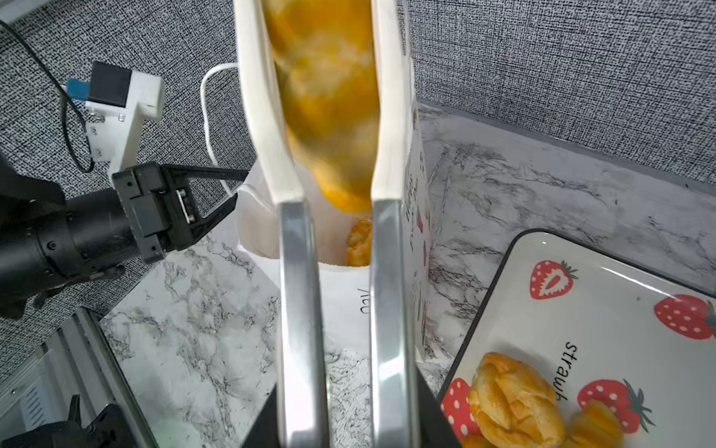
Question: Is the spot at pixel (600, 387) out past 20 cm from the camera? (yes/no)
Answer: yes

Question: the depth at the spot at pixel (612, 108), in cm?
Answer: It's 48.4 cm away.

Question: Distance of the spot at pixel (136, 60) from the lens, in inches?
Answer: Roughly 19.8 in from the viewpoint.

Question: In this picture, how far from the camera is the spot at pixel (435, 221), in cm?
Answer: Somewhere near 51.9 cm.

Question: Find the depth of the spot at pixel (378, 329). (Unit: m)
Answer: Roughly 0.066 m.

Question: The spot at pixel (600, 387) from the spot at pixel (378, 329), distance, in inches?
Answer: I get 16.7 in.

